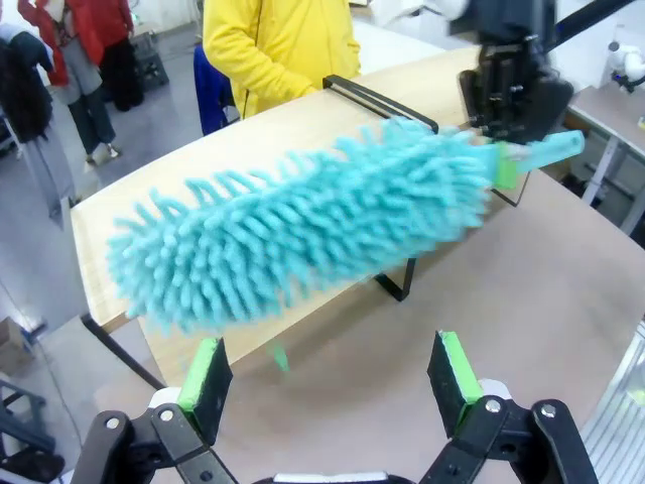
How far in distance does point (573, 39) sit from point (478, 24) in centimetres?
201.1

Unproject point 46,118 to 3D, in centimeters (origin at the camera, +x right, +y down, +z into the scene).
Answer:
(-179.2, -83.9, 178.9)

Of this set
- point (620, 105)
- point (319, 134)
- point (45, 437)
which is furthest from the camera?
point (620, 105)

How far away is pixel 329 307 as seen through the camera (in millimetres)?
665

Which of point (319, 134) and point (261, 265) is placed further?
point (319, 134)

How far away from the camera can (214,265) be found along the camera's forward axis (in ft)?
0.64

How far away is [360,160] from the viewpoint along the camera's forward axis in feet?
0.74

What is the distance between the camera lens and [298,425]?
529 mm

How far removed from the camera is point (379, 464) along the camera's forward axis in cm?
47.9

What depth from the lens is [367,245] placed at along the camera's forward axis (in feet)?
0.72

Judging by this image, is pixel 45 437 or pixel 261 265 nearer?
pixel 261 265

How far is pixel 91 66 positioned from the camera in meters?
2.18

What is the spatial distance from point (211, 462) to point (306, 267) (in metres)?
0.14

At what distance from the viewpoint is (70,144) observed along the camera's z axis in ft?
9.67

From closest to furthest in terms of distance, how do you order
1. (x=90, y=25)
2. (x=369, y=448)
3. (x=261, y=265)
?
(x=261, y=265) < (x=369, y=448) < (x=90, y=25)

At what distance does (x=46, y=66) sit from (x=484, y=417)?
8.632 ft

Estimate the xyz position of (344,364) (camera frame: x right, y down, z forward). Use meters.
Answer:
(0.037, 0.196, 0.592)

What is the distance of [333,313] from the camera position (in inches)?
25.86

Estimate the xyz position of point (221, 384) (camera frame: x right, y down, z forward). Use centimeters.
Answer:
(-3.8, 5.2, 12.8)

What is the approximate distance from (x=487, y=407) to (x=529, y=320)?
2.075 feet

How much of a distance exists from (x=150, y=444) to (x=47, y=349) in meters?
2.11

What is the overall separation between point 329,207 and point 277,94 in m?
0.69
